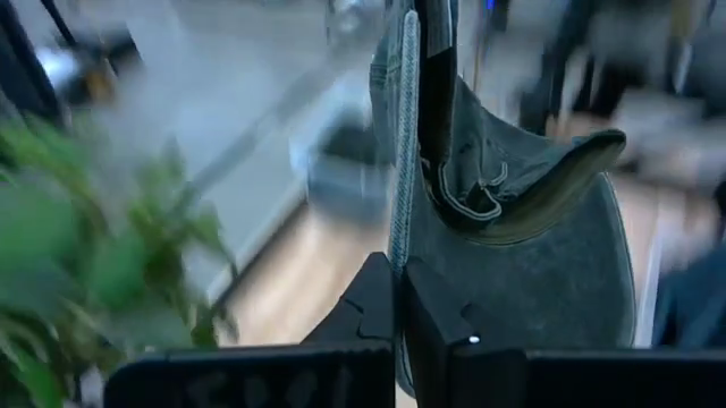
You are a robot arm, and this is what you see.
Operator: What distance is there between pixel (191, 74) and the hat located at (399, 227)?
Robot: 3021 mm
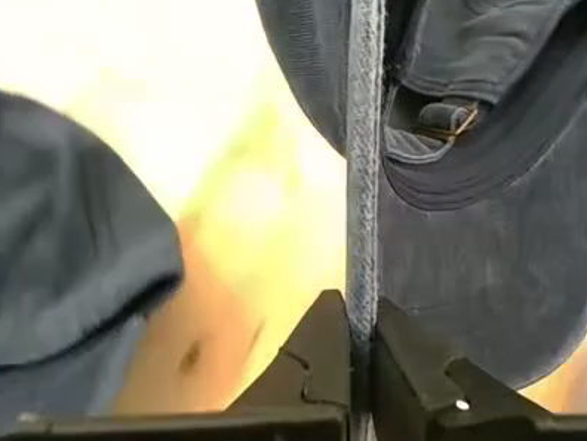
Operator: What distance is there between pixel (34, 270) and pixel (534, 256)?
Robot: 231 mm
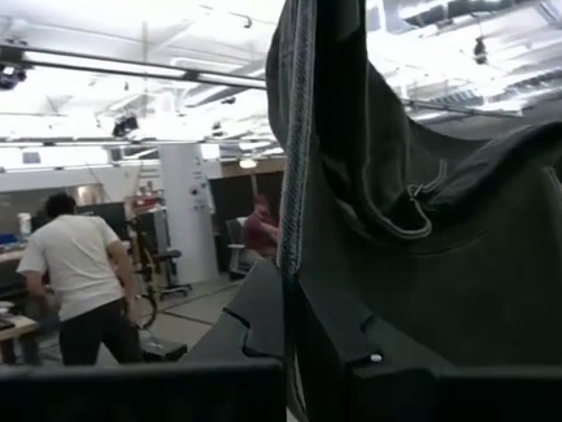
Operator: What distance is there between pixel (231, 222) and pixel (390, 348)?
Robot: 5260 mm
